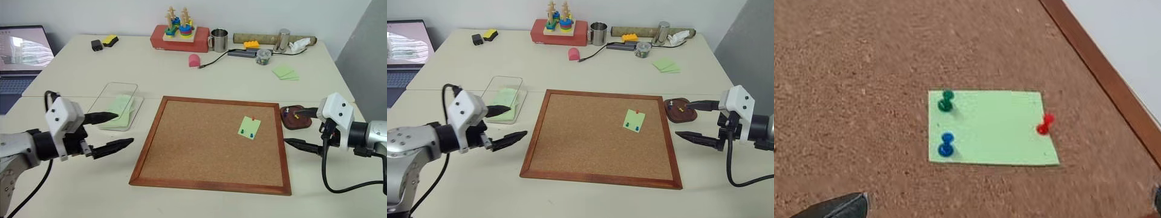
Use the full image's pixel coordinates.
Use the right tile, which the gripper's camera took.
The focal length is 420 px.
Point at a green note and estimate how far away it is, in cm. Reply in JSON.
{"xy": [993, 129], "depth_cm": 24.2}
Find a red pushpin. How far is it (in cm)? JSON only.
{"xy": [1043, 126], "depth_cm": 24.5}
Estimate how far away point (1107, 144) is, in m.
0.253
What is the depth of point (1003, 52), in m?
0.275
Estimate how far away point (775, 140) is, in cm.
21.3
